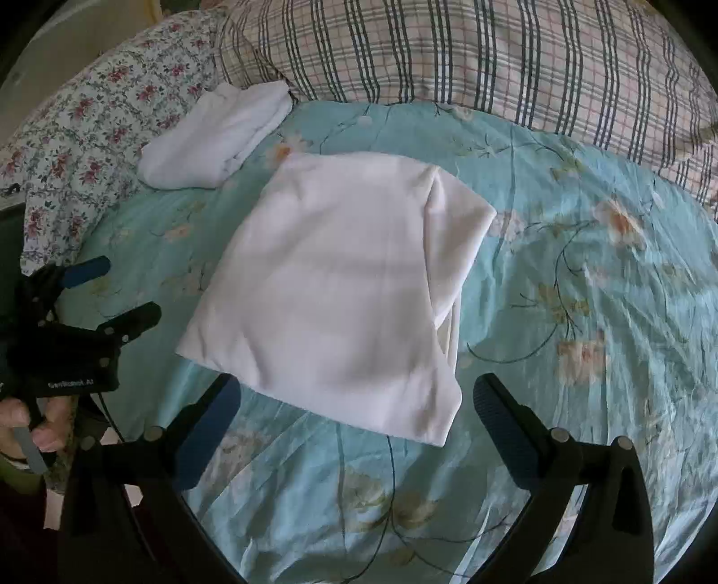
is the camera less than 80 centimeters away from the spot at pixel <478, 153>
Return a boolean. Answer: true
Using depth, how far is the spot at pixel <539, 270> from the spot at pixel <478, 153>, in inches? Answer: 8.5
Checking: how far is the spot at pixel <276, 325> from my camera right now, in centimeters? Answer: 20.7
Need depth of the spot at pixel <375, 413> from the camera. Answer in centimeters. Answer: 18.3
